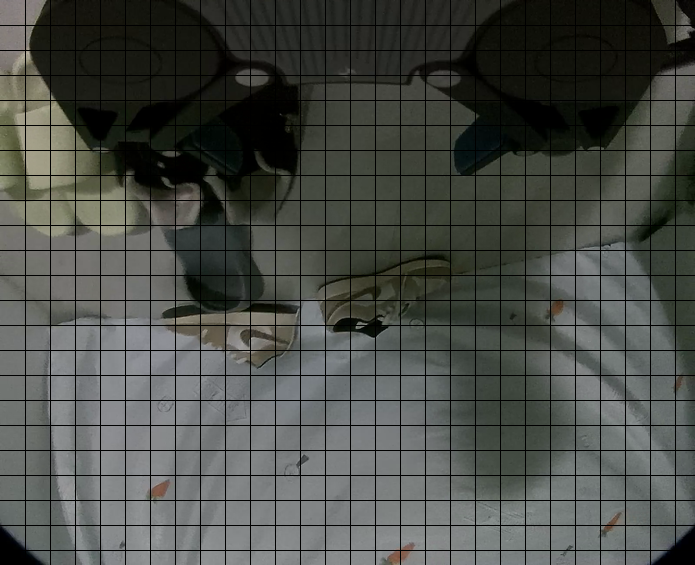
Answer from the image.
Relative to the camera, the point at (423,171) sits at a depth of 40.0 cm.
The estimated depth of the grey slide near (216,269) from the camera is 42.5 cm.
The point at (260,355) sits 55.3 cm from the camera.
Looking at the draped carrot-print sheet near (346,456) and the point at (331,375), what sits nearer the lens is the draped carrot-print sheet near (346,456).
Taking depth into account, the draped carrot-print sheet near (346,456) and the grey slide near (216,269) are 38.7 cm apart.
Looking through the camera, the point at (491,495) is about 42.5 cm away.
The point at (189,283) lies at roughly 42.9 cm from the camera.
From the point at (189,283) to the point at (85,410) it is 43.9 cm.
